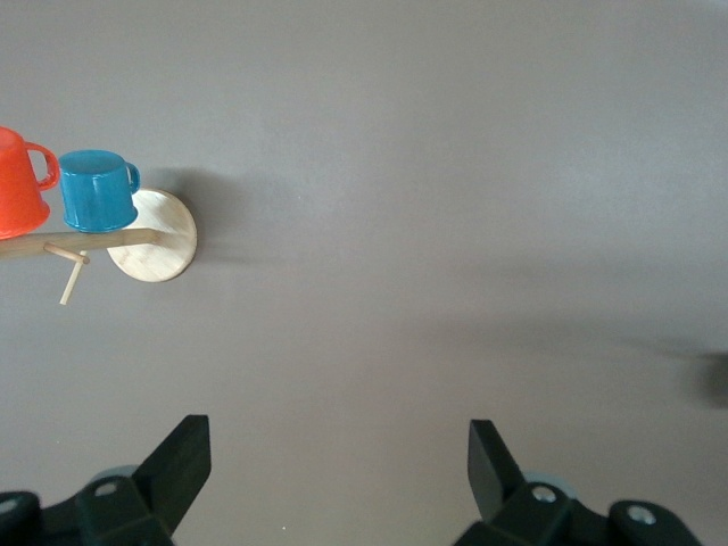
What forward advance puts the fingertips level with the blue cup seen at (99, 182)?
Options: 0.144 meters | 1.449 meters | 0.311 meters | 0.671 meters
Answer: 0.311 meters
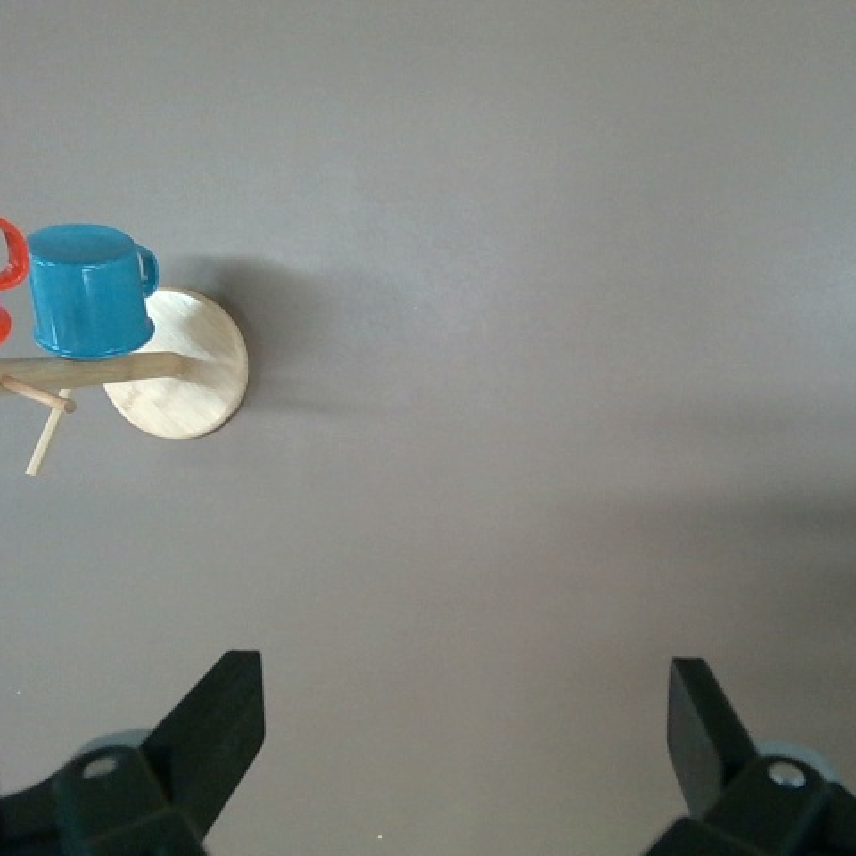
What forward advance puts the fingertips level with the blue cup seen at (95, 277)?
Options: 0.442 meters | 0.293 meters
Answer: 0.293 meters
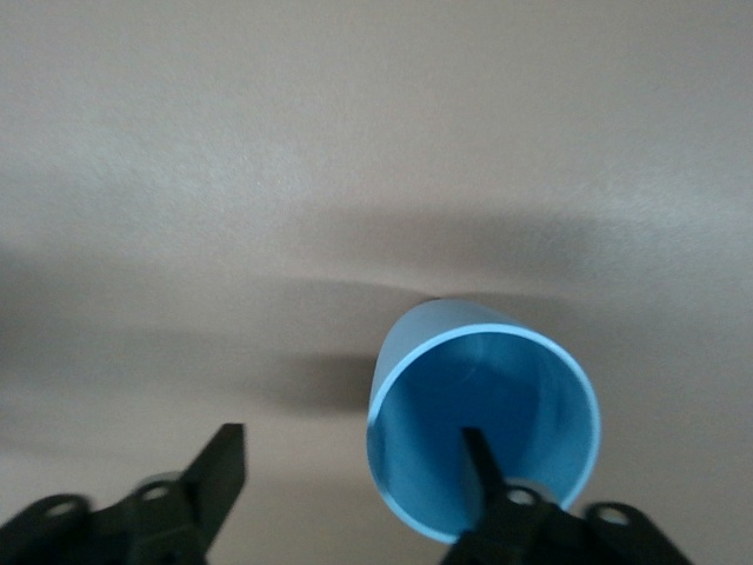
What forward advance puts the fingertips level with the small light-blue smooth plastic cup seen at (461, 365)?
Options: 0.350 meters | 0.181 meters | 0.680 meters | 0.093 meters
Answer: 0.093 meters
